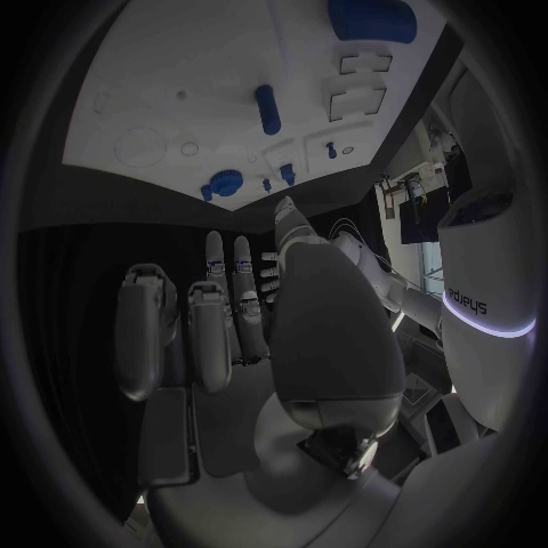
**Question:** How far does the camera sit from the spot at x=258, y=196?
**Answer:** It's roughly 0.373 meters from the lens.

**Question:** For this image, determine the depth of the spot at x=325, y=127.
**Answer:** Its depth is about 0.175 meters.

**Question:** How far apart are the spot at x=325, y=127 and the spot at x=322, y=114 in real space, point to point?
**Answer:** About 0.026 meters.

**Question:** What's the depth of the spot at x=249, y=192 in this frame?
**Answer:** It's roughly 0.334 meters from the lens.

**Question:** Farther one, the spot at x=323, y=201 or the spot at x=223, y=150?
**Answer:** I'd go with the spot at x=323, y=201.

